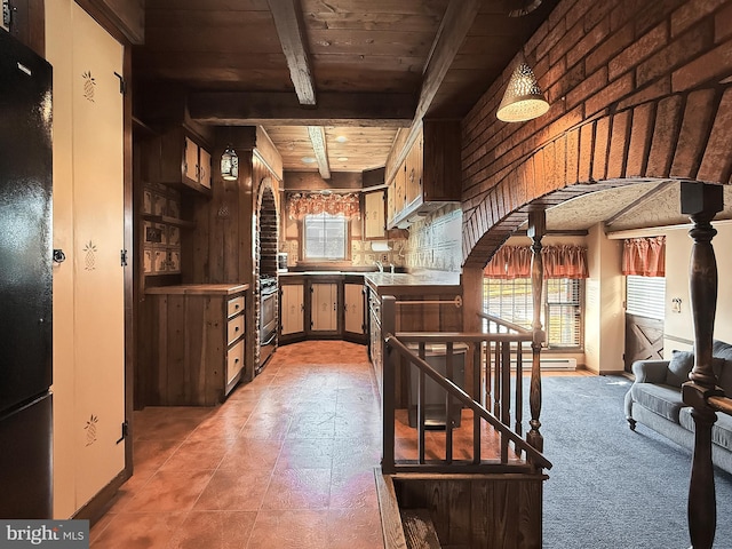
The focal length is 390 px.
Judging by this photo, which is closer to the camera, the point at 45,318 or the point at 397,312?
the point at 45,318

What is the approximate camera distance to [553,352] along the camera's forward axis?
645 centimetres

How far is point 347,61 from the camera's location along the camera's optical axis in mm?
2746

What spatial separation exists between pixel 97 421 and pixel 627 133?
2406 millimetres

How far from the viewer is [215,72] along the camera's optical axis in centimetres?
291

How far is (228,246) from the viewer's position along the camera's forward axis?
12.9ft

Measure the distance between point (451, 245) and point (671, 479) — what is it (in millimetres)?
2558

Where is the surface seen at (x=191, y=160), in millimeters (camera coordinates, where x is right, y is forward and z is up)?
(-1483, 3355, 968)

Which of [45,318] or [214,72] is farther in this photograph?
[214,72]

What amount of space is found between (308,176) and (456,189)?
12.2ft

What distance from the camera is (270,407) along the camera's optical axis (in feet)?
10.6

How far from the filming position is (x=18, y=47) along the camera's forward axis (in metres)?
1.02

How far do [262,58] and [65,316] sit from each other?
2.05 meters

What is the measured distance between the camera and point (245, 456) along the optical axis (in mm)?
2406

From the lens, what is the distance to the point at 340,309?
607 centimetres

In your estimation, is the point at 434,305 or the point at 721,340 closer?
the point at 434,305

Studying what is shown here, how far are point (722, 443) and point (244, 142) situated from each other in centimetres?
485

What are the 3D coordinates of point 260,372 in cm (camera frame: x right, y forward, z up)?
(-115, 428, -106)

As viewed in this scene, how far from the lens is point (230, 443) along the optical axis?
8.53 feet

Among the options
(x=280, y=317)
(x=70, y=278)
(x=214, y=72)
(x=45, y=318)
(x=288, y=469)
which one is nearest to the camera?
(x=45, y=318)

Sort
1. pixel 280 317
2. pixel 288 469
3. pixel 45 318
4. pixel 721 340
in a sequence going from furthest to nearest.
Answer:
pixel 280 317 > pixel 721 340 > pixel 288 469 > pixel 45 318

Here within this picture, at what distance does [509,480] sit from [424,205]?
2.13 meters

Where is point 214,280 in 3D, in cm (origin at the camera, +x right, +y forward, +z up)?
(-152, 395, -6)
